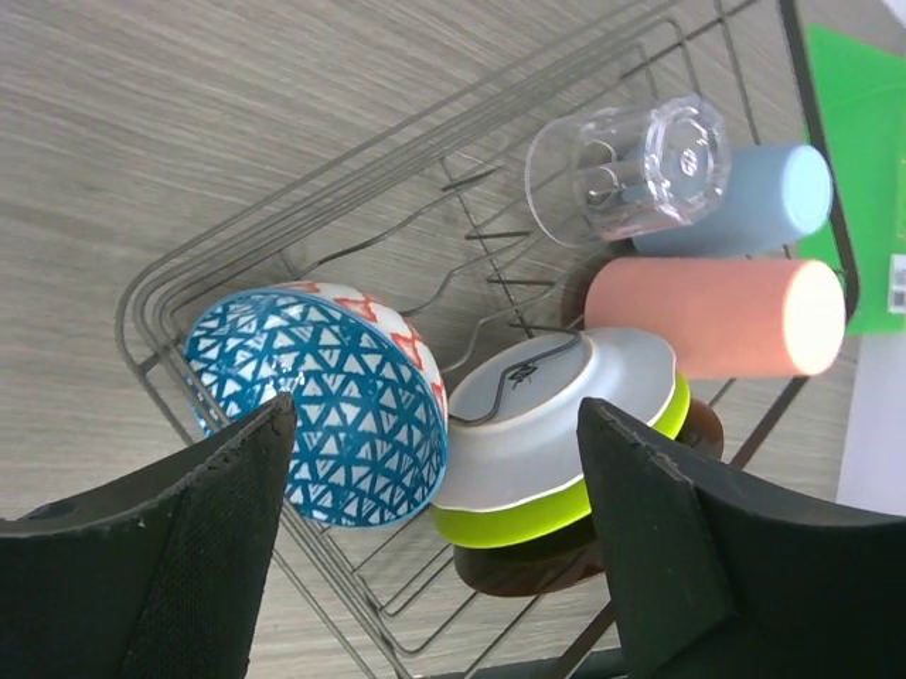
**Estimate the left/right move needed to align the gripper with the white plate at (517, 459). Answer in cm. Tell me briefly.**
Best guess: 3.1 cm right.

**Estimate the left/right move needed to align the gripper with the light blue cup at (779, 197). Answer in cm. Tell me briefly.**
Best guess: 18.8 cm right.

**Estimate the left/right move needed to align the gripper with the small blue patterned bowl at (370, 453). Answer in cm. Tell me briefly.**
Best guess: 3.7 cm left.

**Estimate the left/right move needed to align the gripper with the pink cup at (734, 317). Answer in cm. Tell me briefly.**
Best guess: 15.2 cm right.

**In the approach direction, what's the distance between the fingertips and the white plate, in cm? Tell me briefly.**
3.4 cm forward.

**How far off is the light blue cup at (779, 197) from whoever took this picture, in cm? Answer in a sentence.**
I'd estimate 31.0 cm.

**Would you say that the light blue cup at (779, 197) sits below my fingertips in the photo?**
No.

